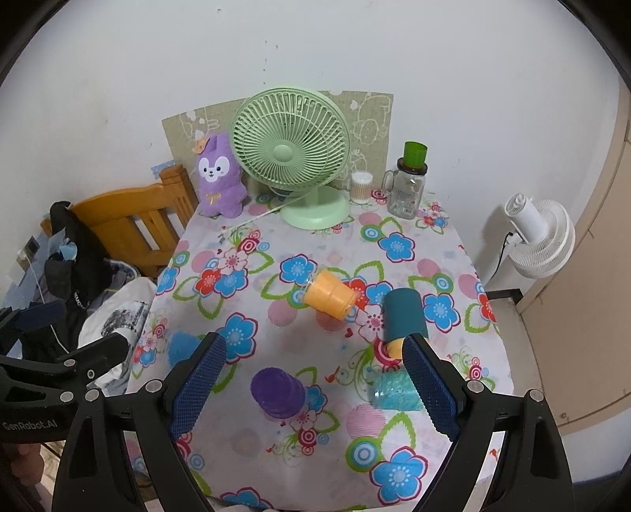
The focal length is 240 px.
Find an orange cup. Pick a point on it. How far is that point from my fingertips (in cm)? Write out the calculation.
Where the fingertips would meet: at (315, 336), depth ≈ 12.9 cm
Orange cup: at (327, 294), depth ≈ 37.6 cm
Forward = object depth - fingertip depth = 37.6 - 12.9 = 24.7 cm
Right of the fingertips ≈ 2.1 cm
Down from the fingertips ≈ 0.2 cm
Total distance = √(forward² + right² + down²) = √(24.7² + 2.1² + 0.2²) = 24.8 cm
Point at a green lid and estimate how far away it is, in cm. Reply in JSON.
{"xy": [415, 151], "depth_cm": 44.4}
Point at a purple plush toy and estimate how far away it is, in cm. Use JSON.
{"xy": [222, 192], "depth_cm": 55.3}
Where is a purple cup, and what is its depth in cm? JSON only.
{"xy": [279, 393], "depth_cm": 26.0}
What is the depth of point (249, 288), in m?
0.462
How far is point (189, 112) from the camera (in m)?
0.467
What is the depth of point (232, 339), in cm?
39.3
